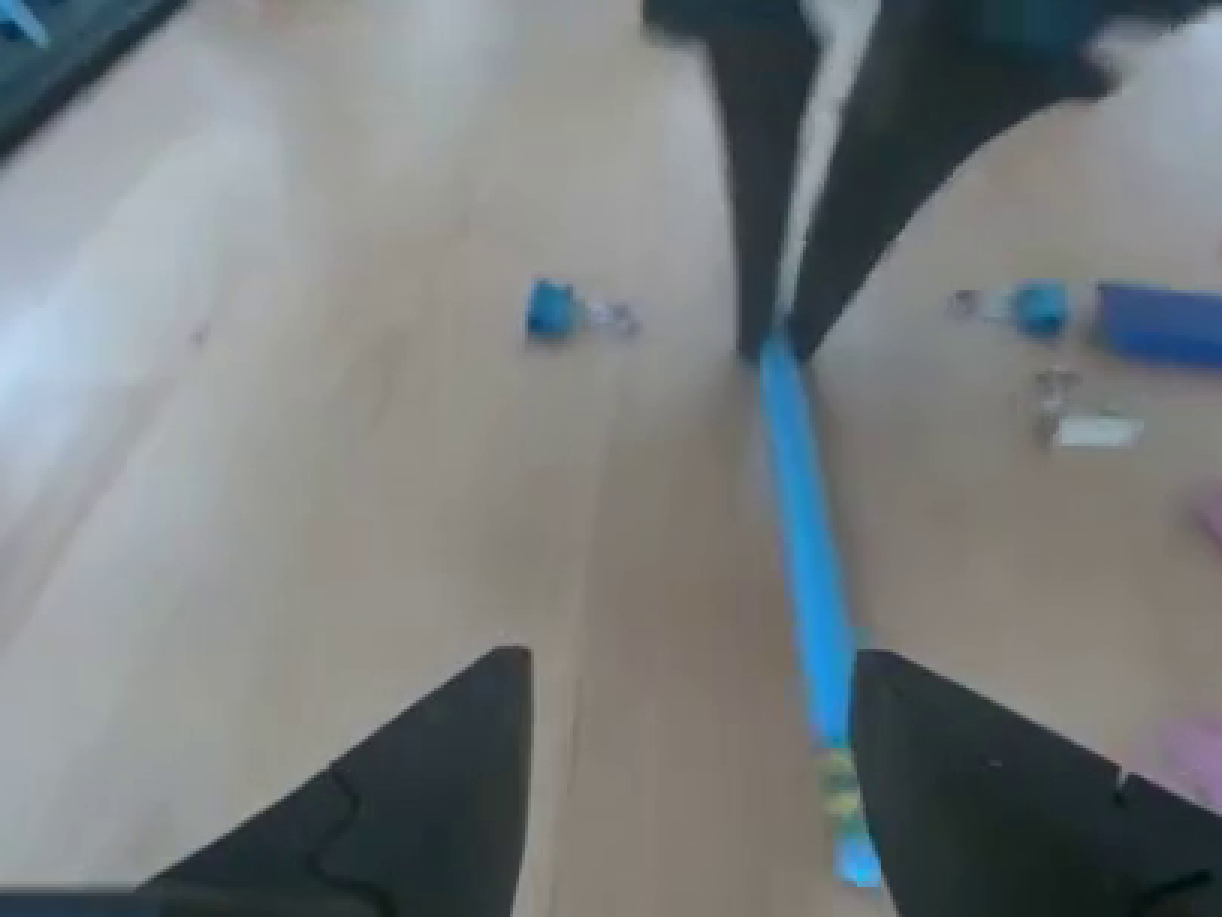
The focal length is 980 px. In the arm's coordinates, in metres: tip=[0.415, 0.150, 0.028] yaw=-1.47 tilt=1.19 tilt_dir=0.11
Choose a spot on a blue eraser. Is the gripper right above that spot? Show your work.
Blue eraser: at (1196, 330)
Spot straight below the gripper: (695, 873)
Error right in the picture ≈ 0.118 m
Error up in the picture ≈ 0.124 m
Picture right, in the arm's axes = (cos(yaw), sin(yaw)) = (cos(-1.47), sin(-1.47)) = (0.101, -0.995)
Picture up, in the arm's axes = (-sin(yaw), cos(yaw)) = (0.995, 0.101)
Move = error right × picture right + error up × picture up = 0.118 × (0.101, -0.995) + 0.124 × (0.995, 0.101) = (0.135, -0.105) m
Goal = tip + move = (0.415, 0.150) + (0.135, -0.105) = (0.550, 0.045) m
Length of the move = √(0.135² + (-0.105)²) = 0.171 m
Lined up (within 0.02 m)? 0.171 ≥ 0.02, so no
